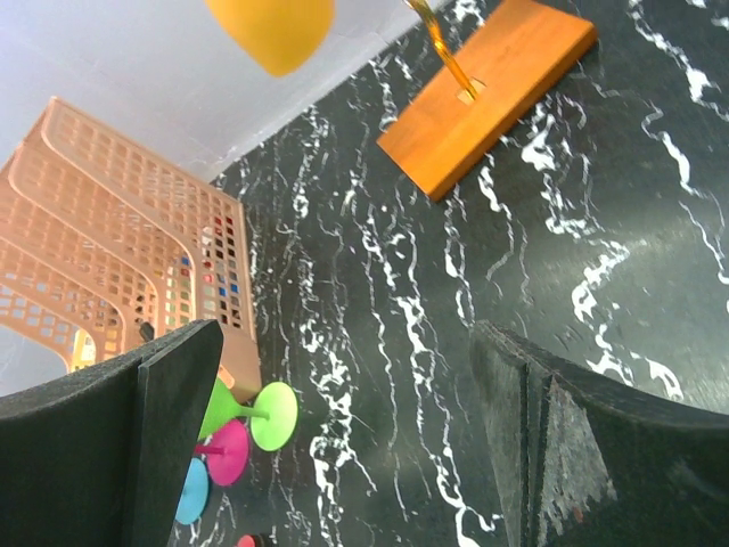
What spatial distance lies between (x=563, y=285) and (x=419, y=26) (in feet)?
1.365

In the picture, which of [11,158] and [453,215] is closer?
[453,215]

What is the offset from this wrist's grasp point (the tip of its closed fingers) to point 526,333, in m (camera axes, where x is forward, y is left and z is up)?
(0.214, -0.139, -0.028)

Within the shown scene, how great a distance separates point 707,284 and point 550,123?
197mm

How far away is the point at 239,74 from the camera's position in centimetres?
66.8

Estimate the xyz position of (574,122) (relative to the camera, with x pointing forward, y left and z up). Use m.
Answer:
(0.400, -0.188, 0.140)

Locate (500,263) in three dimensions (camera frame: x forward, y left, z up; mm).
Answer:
(399, -120, 12)

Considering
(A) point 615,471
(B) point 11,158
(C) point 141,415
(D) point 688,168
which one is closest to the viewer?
(A) point 615,471

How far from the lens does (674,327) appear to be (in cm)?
30.2

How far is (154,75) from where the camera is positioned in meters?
0.661

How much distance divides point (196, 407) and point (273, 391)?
410mm

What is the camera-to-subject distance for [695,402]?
28.2cm

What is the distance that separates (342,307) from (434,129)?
216 mm

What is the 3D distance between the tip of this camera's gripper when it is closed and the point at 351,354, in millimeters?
326

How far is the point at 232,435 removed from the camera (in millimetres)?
535

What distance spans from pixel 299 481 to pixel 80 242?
1.506 feet

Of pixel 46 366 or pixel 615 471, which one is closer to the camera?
pixel 615 471

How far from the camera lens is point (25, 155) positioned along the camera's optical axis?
54.0 centimetres

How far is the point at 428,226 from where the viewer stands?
1.520ft

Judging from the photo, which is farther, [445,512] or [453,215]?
[453,215]

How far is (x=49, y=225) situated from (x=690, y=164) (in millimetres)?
728

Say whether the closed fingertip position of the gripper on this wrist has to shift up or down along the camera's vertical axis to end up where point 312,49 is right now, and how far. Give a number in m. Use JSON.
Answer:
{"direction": "up", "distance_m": 0.203}

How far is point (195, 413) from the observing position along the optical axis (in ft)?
0.401

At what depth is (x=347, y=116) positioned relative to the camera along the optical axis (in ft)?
2.024

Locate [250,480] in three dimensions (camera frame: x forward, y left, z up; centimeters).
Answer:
(49.7, 12.9, -22.6)

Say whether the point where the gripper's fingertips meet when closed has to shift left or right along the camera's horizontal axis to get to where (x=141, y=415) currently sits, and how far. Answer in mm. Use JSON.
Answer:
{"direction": "left", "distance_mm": 38}

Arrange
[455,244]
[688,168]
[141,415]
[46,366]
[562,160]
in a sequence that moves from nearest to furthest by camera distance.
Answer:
1. [141,415]
2. [688,168]
3. [562,160]
4. [455,244]
5. [46,366]
